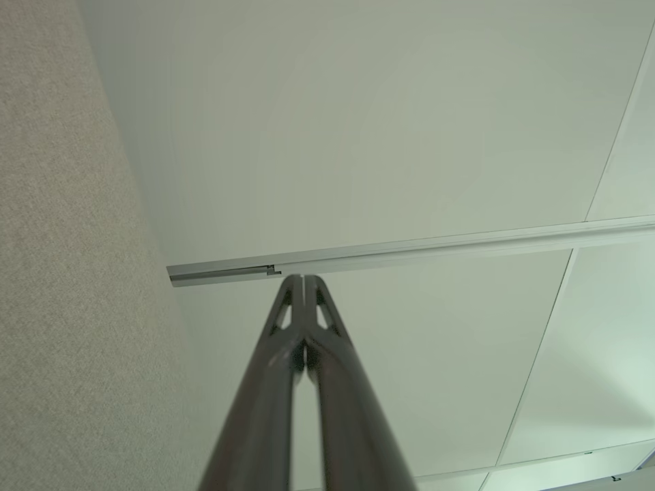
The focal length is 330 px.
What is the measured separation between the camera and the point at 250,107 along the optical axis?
52.5cm

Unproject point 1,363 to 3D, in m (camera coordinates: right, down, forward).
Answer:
(-0.168, 0.060, 0.154)

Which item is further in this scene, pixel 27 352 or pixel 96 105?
pixel 96 105

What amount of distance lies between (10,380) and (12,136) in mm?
140

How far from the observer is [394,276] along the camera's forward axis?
726 millimetres

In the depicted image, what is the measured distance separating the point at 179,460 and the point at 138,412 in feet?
0.407

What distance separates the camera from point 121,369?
26.3 cm

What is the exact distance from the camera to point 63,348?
200mm

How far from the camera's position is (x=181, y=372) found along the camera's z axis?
40.8 centimetres

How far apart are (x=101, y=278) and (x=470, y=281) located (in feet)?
2.282

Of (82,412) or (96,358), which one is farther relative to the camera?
(96,358)

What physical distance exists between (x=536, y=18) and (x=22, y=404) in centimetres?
73.8

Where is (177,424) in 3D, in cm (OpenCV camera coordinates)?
(-17.3, 20.7, 36.4)

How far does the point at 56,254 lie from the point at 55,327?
0.157 ft

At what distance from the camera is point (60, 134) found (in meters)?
0.230

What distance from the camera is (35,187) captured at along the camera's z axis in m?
0.198

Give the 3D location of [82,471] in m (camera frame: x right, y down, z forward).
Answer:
(-0.161, 0.149, 0.198)

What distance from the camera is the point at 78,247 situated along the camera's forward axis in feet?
0.757

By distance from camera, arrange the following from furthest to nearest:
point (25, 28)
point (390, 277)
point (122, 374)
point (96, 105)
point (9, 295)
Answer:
1. point (390, 277)
2. point (96, 105)
3. point (122, 374)
4. point (25, 28)
5. point (9, 295)

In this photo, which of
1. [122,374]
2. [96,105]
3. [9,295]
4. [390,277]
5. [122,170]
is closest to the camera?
[9,295]

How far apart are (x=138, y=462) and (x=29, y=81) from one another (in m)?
0.303

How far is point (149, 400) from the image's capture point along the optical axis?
30.3cm

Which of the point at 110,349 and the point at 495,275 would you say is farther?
the point at 495,275
